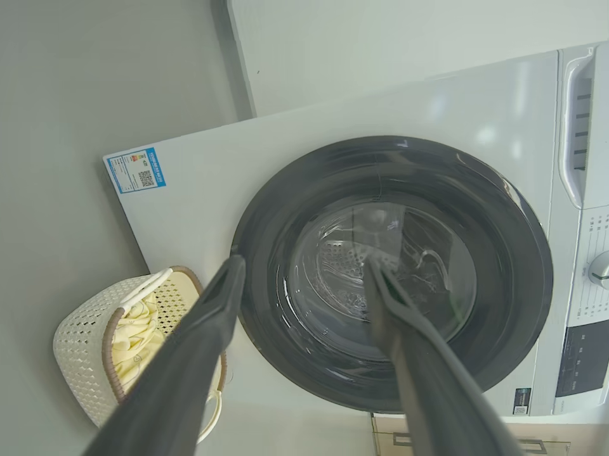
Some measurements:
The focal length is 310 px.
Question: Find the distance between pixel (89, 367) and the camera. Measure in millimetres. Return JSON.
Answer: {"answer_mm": 381}

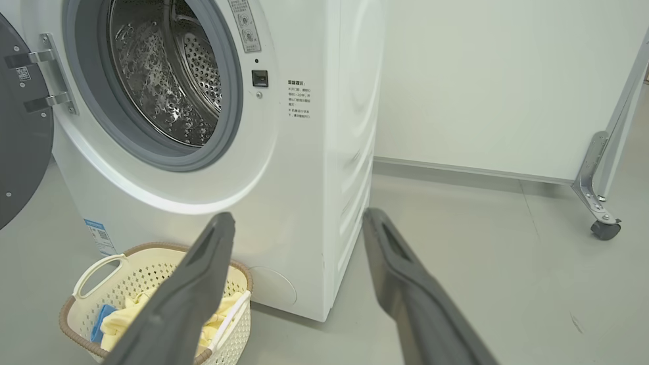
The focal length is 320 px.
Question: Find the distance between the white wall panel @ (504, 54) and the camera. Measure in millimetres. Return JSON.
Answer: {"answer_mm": 870}

